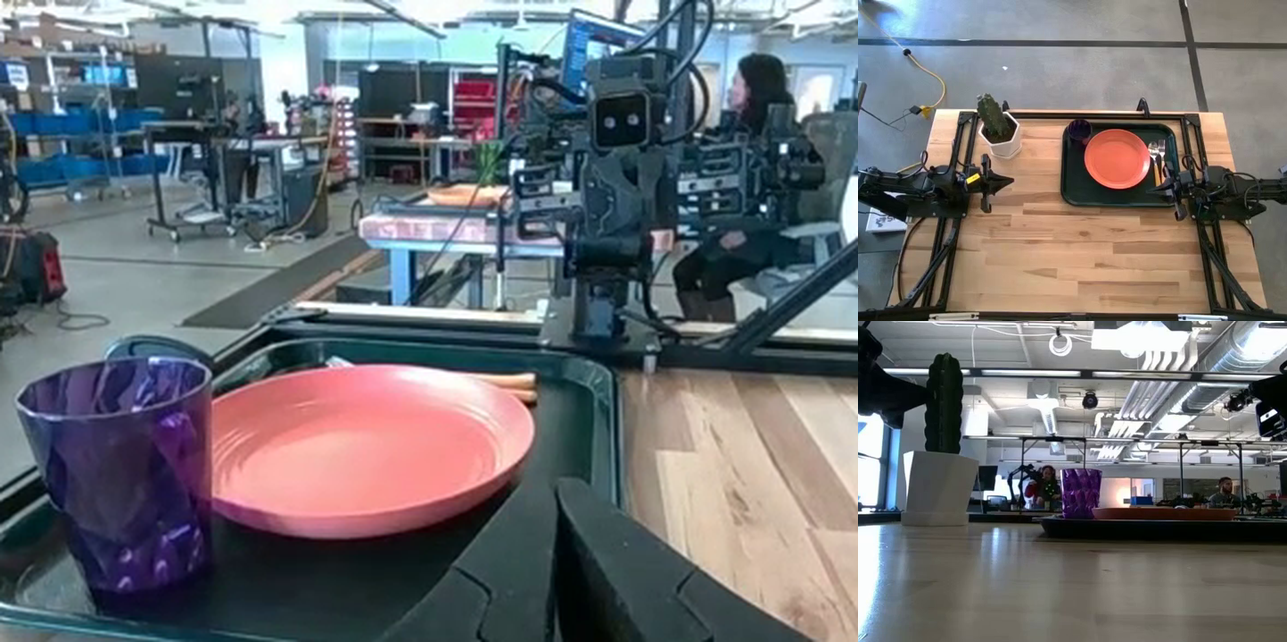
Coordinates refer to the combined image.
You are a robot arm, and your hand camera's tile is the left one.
The estimated length of the cup at (118,472) is 0.129 m.
